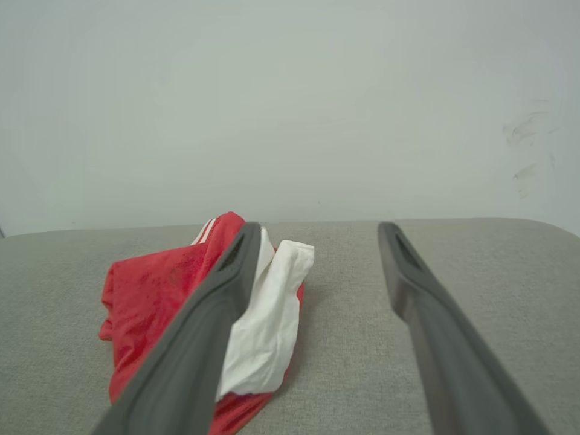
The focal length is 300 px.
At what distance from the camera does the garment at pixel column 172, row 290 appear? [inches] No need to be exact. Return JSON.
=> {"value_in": 10}
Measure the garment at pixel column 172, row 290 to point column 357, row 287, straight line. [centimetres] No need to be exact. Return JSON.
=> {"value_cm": 19}
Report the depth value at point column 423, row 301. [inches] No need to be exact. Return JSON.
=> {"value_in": 3}
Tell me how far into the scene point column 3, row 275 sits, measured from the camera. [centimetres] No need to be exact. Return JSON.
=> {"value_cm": 46}
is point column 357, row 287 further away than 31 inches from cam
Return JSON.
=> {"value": false}
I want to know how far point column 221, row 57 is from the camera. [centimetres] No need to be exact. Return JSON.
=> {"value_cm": 61}
